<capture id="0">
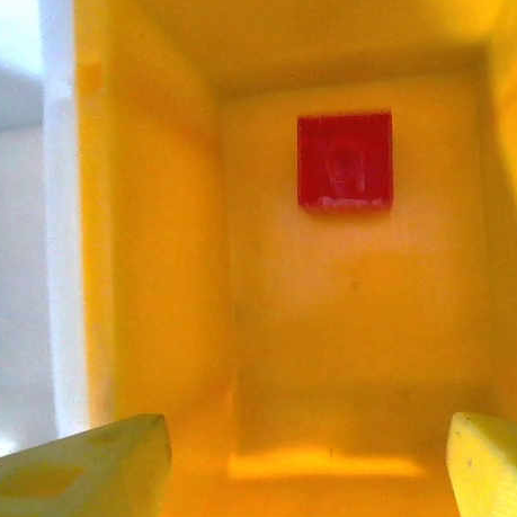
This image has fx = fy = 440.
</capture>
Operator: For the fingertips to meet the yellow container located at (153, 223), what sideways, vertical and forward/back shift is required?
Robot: 4.3 cm to the left, 3.0 cm up, 4.7 cm forward
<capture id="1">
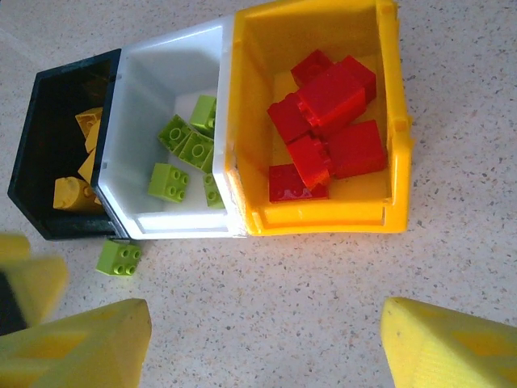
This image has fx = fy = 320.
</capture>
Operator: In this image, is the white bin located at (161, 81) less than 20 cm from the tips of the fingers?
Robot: no
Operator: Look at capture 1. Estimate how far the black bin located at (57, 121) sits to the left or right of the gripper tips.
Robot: 23.3 cm to the left
